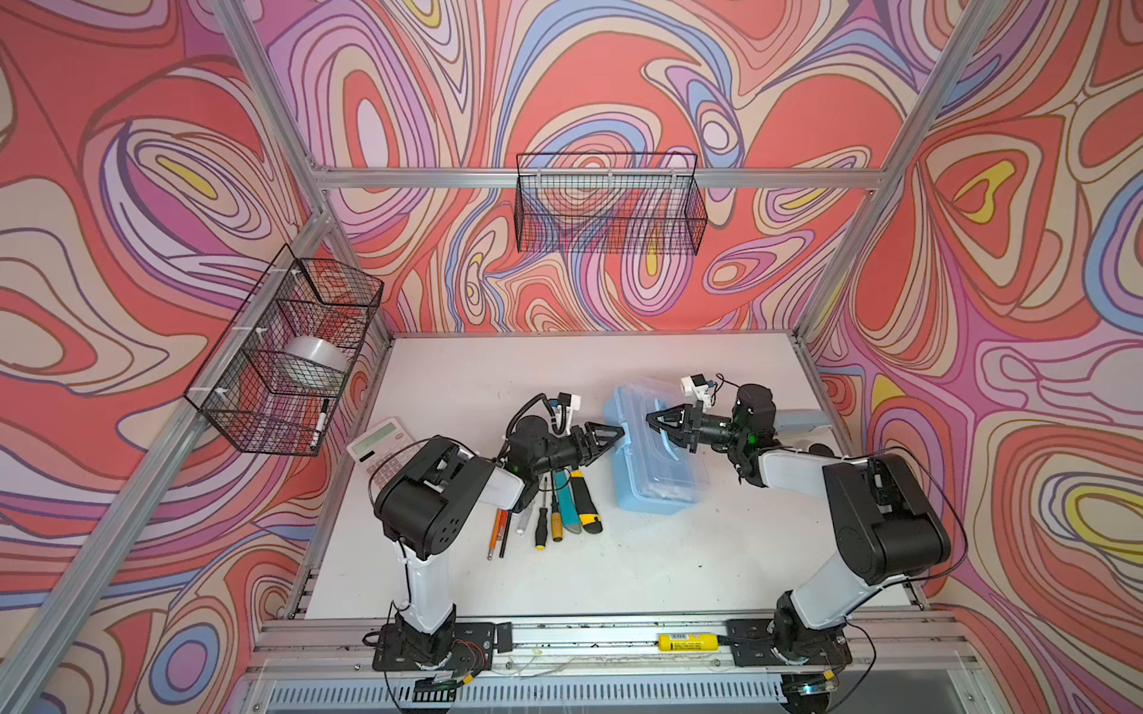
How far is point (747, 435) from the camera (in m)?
0.748
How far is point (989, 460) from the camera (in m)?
0.706
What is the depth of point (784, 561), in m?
0.825
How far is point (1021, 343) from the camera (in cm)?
65.8
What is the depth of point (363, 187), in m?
0.953
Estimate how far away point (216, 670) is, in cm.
66.7
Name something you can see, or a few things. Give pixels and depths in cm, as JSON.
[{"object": "silver duct tape roll", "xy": [321, 364], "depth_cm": 71.4}, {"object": "yellow handled screwdriver", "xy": [557, 522], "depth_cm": 87.4}]
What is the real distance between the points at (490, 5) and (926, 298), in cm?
95.0
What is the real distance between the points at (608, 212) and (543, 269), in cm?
22.2
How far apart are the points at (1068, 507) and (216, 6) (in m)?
1.457
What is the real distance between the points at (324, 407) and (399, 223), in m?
0.485
